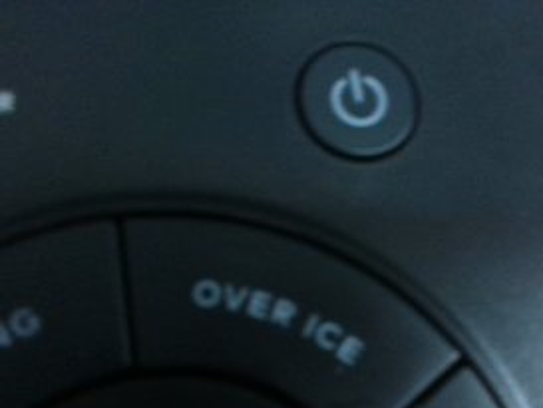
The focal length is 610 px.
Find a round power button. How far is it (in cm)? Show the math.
Location: (357, 94)
Edges: (301, 102), (414, 102)
Size in pixels = 414 - 301 = 113 px
True size: about 1.1 cm
Distance = focal length * true size / size in pixels = 610 * 1.1 / 113 = 5.9 cm
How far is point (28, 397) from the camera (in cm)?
4.9
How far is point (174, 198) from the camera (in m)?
0.05
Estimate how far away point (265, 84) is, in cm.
5.9
